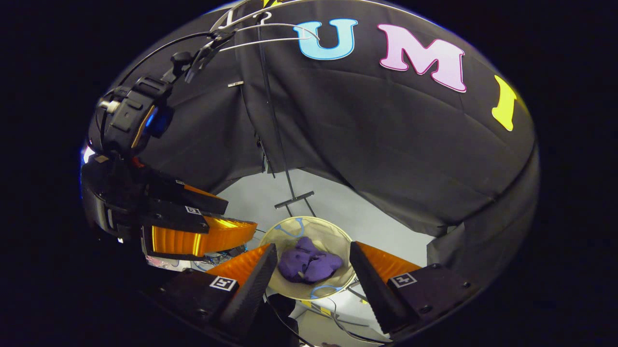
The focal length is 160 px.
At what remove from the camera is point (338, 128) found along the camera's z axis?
0.691 meters

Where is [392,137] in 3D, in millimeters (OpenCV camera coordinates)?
(347, -191, 568)

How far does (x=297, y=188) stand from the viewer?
3.386 feet

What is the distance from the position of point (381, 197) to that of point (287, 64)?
3.264ft

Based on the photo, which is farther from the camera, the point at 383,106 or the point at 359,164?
the point at 359,164

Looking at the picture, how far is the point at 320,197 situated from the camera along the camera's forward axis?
1.014m

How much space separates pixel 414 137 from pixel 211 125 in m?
0.946

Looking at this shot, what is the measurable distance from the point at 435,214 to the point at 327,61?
3.553 ft

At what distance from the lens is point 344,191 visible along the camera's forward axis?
3.456 ft

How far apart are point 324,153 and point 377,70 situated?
1.922 feet

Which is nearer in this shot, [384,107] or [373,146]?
[384,107]

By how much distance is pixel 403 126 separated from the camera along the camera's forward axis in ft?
1.633

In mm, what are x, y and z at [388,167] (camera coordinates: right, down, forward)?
(387, -53, 699)

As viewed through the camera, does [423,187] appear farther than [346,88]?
Yes

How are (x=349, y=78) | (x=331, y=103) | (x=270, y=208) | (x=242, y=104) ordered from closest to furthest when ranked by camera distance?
1. (x=349, y=78)
2. (x=331, y=103)
3. (x=242, y=104)
4. (x=270, y=208)

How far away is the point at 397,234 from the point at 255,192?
1057 mm

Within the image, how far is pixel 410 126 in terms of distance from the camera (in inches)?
18.98

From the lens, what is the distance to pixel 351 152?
753mm

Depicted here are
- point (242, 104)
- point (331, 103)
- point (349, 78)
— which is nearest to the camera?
point (349, 78)

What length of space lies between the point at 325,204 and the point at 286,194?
0.262 meters

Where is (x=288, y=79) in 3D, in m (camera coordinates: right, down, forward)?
(-0.102, -0.530, 0.593)

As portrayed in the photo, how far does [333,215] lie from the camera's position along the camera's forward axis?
0.966m

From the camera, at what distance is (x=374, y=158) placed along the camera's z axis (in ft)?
2.306
